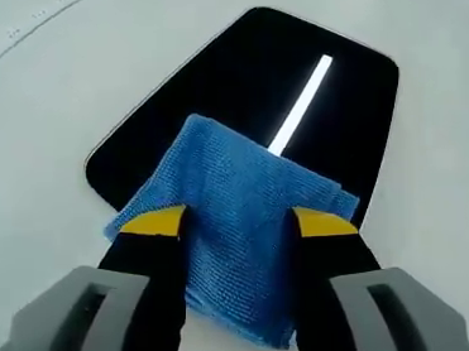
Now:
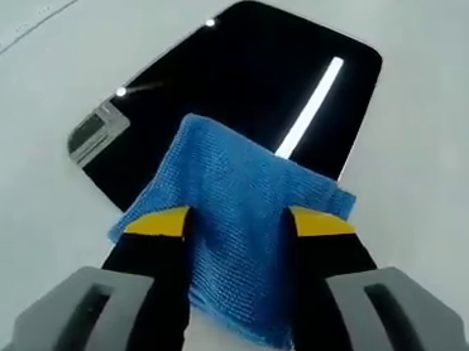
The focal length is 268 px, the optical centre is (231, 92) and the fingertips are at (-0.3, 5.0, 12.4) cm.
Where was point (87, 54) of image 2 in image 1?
[90, 63]
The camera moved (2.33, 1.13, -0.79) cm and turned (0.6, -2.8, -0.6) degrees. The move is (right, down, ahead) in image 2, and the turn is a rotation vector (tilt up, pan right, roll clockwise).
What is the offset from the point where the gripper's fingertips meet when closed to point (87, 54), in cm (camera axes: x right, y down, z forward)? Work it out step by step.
In image 1: (90, 63)
Lens distortion: too large to triangulate
Depth by eye ~ 23.1 cm
Right of the camera ~ -13.9 cm
Down from the camera ~ -3.6 cm
Offset = (right, down, depth) - fingertips = (-13.9, -3.6, 23.1) - (-0.3, 5.0, 12.4) = (-13.6, -8.6, 10.7) cm
Between the fingers? no
